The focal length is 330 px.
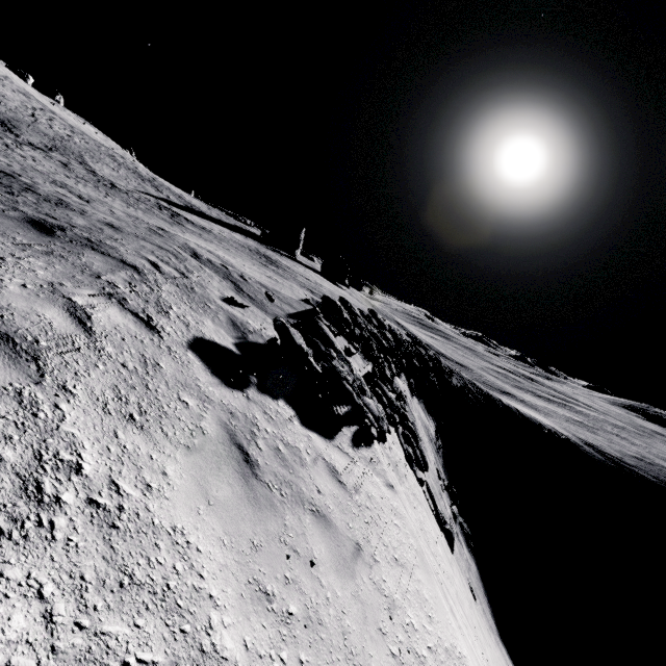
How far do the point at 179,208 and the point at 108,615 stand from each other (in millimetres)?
42302

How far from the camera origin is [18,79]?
5609 cm

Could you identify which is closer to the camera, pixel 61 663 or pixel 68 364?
pixel 61 663

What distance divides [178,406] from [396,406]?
39.9ft

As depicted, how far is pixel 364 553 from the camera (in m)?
4.65

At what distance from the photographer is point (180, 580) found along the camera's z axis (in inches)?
97.3

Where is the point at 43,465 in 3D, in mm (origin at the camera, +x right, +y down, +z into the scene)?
(-1960, 897, 2252)

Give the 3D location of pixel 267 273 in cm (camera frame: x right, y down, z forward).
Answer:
(-384, -353, 1964)

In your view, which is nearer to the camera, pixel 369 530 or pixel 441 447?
pixel 369 530

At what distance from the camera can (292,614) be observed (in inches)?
123

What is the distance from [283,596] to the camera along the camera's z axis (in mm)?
3188

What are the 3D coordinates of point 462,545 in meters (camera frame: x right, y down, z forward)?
(7.38, 12.12, 18.97)

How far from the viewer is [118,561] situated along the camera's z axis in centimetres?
220

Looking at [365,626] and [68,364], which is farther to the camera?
[365,626]

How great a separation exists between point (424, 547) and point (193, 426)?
584cm

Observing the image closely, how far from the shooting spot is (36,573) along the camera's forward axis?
5.92 ft

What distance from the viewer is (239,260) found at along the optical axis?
62.4 ft

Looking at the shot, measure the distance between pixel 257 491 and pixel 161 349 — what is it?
2321mm

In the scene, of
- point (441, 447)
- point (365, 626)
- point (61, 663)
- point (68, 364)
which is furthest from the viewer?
point (441, 447)

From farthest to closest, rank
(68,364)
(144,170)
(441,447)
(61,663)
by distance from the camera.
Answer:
(144,170)
(441,447)
(68,364)
(61,663)

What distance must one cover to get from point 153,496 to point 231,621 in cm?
115

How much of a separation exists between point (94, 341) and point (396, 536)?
540 centimetres

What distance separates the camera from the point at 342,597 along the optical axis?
12.3 ft
